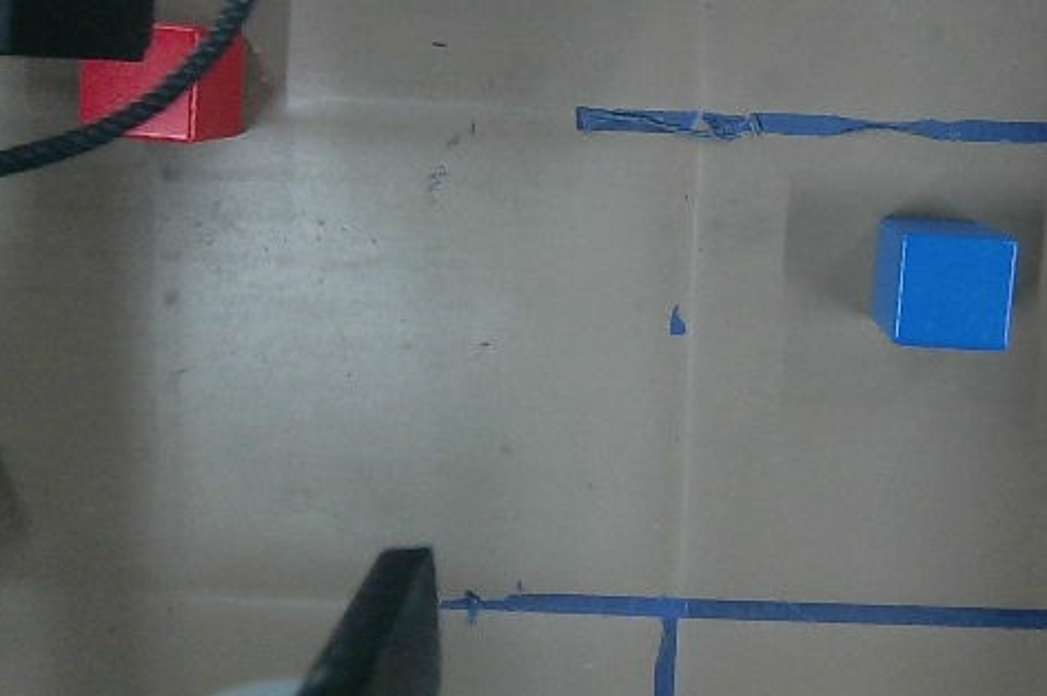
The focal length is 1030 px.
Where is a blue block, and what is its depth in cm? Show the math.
Pixel: (946, 273)
Edges: (877, 280), (1012, 288)
Size in pixels = sqrt((1012 - 877)**2 + (288 - 280)**2) = 135 px
Physical size ~ 5.8 cm
Distance = focal length * physical size / size in pixels = 1030 * 5.8 / 135 = 44.3 cm
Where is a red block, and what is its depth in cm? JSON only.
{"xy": [207, 111], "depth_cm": 44.6}
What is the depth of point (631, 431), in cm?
49.9
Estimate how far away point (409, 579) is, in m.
0.134
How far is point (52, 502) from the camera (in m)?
0.505
